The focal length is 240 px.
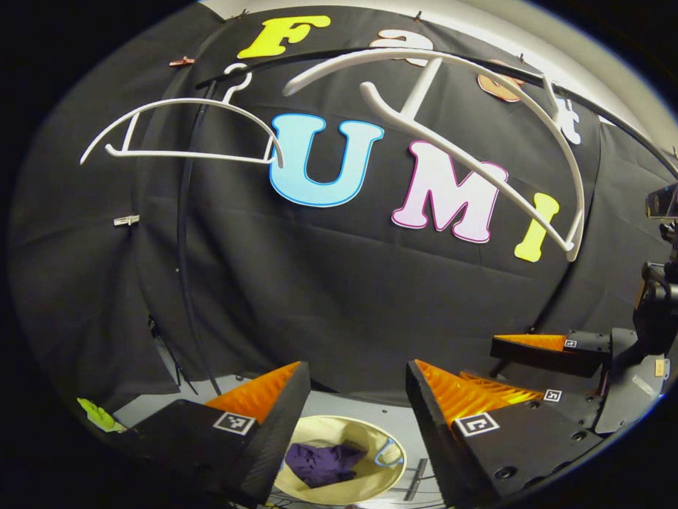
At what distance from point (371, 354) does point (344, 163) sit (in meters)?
0.720

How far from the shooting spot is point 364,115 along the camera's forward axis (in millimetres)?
552

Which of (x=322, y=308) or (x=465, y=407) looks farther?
(x=322, y=308)

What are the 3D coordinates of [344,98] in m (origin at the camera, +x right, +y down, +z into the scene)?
(0.005, -0.507, 0.544)

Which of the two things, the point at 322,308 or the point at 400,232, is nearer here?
the point at 400,232

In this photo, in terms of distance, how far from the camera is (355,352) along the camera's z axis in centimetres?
78.4

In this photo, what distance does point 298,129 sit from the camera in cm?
56.4

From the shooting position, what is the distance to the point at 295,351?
0.815 m

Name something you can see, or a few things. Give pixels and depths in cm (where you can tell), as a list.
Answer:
- black cloth wall (330, 294): 71.5 cm
- grey floor (154, 406)
- purple garment (323, 462)
- cream laundry hamper (375, 435)

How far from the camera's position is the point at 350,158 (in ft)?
1.905

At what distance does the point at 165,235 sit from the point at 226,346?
22.29 inches

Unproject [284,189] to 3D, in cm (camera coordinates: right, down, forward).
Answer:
(-15.1, -20.0, 61.7)

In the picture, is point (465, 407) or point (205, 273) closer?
point (465, 407)

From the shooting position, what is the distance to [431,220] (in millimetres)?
622

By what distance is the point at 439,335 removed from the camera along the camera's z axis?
729mm

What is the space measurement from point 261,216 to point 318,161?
0.778 feet

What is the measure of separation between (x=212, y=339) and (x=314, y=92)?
1.110 metres

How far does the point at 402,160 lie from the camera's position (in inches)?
22.93
